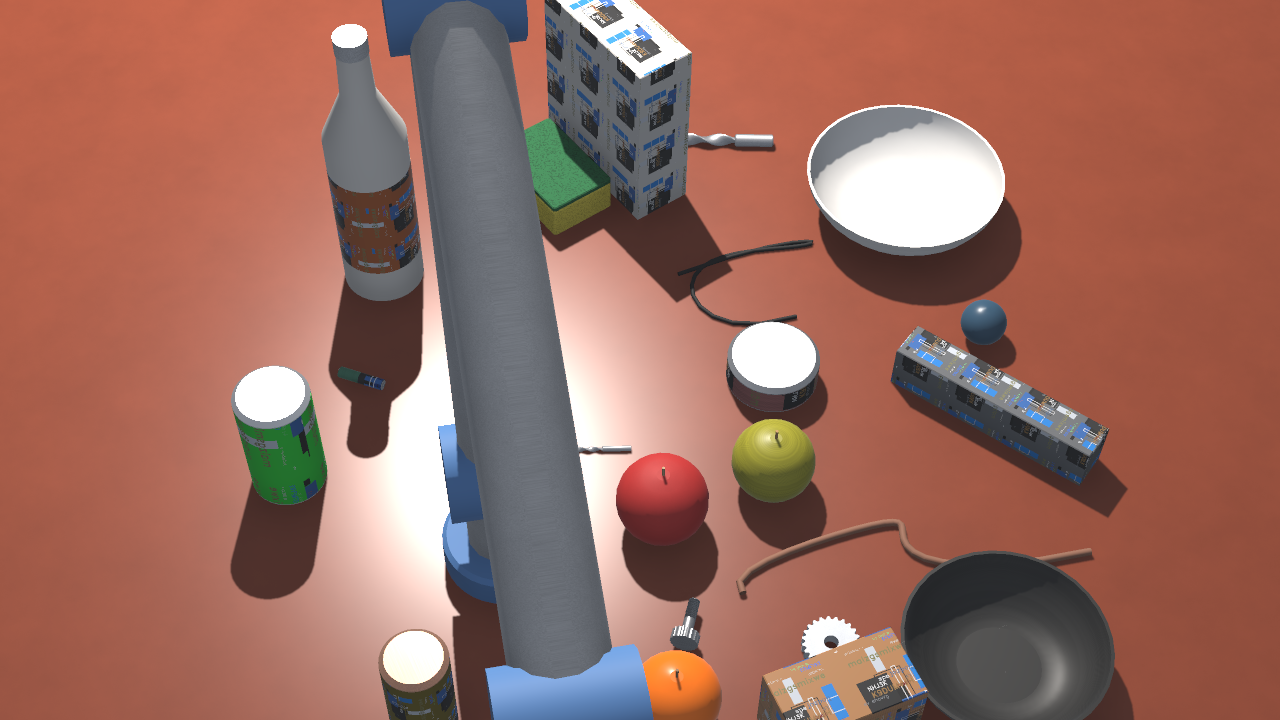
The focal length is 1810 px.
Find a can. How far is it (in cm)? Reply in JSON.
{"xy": [280, 434], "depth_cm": 150.2}
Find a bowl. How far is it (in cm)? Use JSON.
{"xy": [1007, 639], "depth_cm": 150.8}
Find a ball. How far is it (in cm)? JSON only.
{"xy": [983, 322], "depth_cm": 167.7}
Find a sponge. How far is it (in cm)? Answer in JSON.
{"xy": [564, 178], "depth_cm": 178.1}
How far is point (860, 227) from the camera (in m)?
1.79
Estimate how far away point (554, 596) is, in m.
1.02
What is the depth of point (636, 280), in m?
1.75
